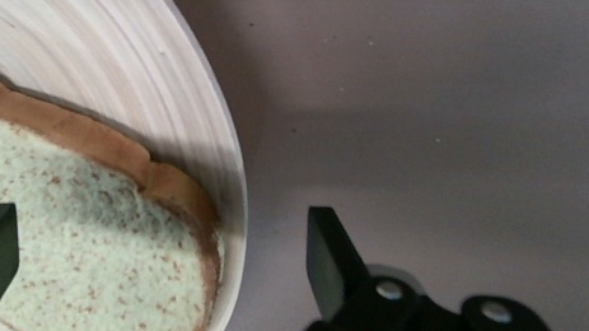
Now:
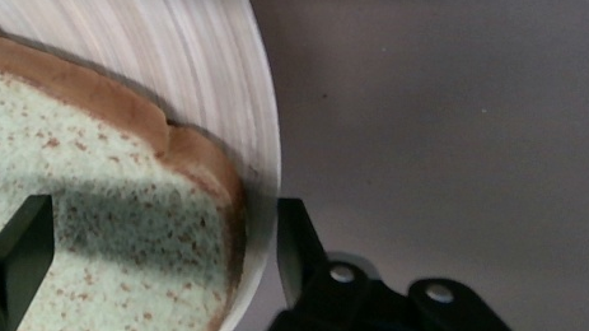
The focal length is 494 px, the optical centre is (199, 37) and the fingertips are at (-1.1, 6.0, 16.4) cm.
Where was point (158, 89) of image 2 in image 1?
[143, 131]
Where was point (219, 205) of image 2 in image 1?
[191, 231]
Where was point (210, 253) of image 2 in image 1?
[188, 271]
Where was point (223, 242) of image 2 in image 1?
[197, 261]
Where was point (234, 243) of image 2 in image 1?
[207, 262]
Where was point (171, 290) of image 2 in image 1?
[159, 303]
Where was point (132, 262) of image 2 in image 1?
[126, 279]
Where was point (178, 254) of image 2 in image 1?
[163, 272]
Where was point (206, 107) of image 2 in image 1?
[182, 146]
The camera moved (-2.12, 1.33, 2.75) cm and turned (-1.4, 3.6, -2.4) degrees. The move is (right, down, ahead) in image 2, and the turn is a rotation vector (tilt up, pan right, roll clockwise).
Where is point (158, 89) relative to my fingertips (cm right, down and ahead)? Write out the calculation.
Match in image 1: (143, 131)
Lens distortion: small
Corrected for the turn = (143, 131) rotated by (1.4, -3.6, 2.4) degrees = (108, 116)
Shift in x = 108 - 158 = -50 px
Pixels from centre = 108 - 199 = -91 px
Depth = (focal length * move right - pixels from centre * move ahead) / shift = (494 * (-2.12) - (-91) * 2.75) / (-50) = (-1047.28 - (-250.25)) / (-50) = -797.03 / (-50) = 15.9 cm
Right of the camera = (x - centre x) * depth / focal length = (158 - 199) * 15.9 / 494 = -1.3 cm
Down from the camera = (y - centre y) * depth / focal length = (89 - 37) * 15.9 / 494 = 1.7 cm
Offset = (right, down, depth) - fingertips = (-1.3, 1.7, 15.9) - (-1.1, 6.0, 16.4) = (-0.2, -4.3, -0.5) cm
Between the fingers? no
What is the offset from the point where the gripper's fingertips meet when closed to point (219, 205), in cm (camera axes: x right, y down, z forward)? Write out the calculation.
Match in image 1: (191, 231)
Lens distortion: small
Corrected for the turn = (191, 231) rotated by (1.4, -3.6, 2.4) degrees = (152, 217)
Shift in x = 152 - 219 = -67 px
Pixels from centre = 152 - 199 = -47 px
Depth = (focal length * move right - pixels from centre * move ahead) / shift = (494 * (-2.12) - (-47) * 2.75) / (-67) = (-1047.28 - (-129.25)) / (-67) = -918.03 / (-67) = 13.7 cm
Right of the camera = (x - centre x) * depth / focal length = (219 - 199) * 13.7 / 494 = 0.6 cm
Down from the camera = (y - centre y) * depth / focal length = (205 - 37) * 13.7 / 494 = 4.7 cm
Offset = (right, down, depth) - fingertips = (0.6, 4.7, 13.7) - (-1.1, 6.0, 16.4) = (1.7, -1.3, -2.7) cm
Between the fingers? maybe
